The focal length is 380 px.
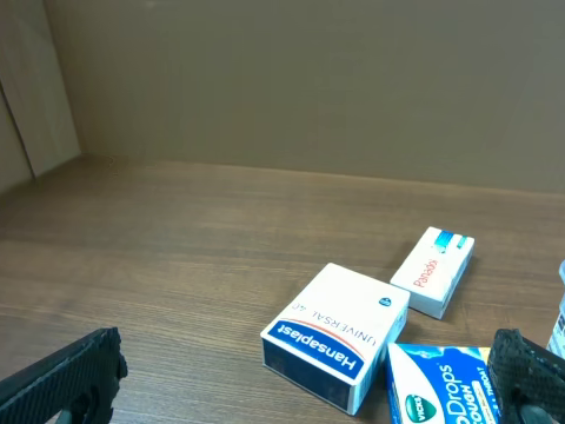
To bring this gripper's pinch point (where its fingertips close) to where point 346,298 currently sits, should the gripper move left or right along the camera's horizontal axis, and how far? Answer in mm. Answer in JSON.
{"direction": "right", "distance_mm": 47}

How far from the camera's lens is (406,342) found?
1.034ft

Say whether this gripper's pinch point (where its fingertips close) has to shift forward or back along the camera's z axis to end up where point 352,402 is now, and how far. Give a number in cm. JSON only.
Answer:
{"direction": "forward", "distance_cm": 15.7}

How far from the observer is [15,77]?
1.888 ft

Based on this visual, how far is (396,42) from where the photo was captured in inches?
19.81

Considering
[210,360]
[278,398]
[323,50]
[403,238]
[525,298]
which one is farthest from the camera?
[323,50]

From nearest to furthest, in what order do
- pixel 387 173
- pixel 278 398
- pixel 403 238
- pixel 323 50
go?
pixel 278 398 < pixel 403 238 < pixel 323 50 < pixel 387 173

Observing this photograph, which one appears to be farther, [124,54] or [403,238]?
[124,54]

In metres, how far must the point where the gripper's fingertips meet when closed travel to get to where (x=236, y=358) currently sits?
0.232

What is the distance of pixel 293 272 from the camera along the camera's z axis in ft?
1.321

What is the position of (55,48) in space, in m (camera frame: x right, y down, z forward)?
(-0.360, -0.260, 0.631)

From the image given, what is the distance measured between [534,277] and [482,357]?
0.174 meters

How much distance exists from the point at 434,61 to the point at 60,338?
0.529m

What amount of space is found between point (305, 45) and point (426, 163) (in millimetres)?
250

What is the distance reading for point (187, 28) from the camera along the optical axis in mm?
564

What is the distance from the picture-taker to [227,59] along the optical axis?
0.571m

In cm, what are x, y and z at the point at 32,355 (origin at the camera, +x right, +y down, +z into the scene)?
(-20.0, 11.5, 31.8)

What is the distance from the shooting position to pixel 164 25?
0.570m

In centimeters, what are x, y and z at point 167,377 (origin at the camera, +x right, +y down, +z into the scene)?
(-8.6, 12.5, 29.4)

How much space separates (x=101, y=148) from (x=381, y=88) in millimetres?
499

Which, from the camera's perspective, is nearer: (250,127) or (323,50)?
(323,50)

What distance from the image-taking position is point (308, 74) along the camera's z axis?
1.814ft

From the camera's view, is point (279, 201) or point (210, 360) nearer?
point (210, 360)

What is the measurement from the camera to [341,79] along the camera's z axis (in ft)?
1.785

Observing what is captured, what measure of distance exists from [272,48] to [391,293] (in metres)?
0.396

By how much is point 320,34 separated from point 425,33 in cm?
14.0

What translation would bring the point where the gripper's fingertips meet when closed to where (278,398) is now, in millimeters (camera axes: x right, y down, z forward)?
(-8, 100, 180)
